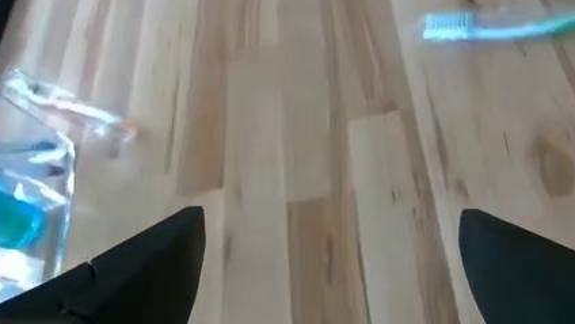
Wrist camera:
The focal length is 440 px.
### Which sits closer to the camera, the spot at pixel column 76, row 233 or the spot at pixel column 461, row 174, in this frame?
the spot at pixel column 461, row 174

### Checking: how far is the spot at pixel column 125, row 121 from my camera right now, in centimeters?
35.7 centimetres

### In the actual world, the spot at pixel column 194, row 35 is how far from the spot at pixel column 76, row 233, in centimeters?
18.5 centimetres

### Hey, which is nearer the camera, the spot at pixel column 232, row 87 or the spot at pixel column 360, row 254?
the spot at pixel column 360, row 254

